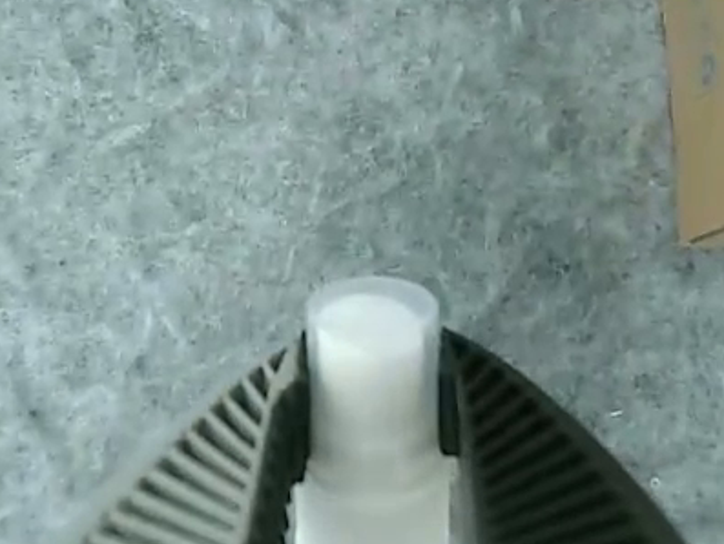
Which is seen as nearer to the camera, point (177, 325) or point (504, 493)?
point (504, 493)

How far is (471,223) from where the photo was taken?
0.212m

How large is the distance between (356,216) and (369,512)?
0.096m

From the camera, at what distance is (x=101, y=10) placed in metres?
0.225

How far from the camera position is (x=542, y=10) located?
224 millimetres

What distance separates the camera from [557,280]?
209 millimetres

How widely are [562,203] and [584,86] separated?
0.034m

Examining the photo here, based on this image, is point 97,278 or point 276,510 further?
point 97,278

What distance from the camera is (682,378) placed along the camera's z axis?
8.05 inches

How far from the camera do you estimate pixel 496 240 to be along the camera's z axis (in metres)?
0.211

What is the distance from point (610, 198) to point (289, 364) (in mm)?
120

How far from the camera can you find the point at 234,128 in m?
0.218

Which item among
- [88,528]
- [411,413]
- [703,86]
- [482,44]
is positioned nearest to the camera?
[88,528]

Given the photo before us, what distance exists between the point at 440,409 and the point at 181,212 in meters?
0.107

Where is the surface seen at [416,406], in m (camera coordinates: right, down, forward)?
(0.009, 0.021, 0.128)

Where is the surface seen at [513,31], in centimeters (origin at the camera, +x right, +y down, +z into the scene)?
(4.1, -6.6, 22.3)

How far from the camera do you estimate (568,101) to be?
21.9 centimetres

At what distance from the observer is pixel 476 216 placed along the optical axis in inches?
8.36

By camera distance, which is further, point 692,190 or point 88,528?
point 692,190

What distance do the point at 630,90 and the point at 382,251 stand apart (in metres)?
0.081

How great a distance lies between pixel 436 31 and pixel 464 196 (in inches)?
1.85

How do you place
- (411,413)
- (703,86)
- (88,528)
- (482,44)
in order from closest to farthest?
(88,528), (411,413), (703,86), (482,44)

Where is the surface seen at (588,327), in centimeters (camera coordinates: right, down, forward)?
(5.8, 1.4, 20.7)
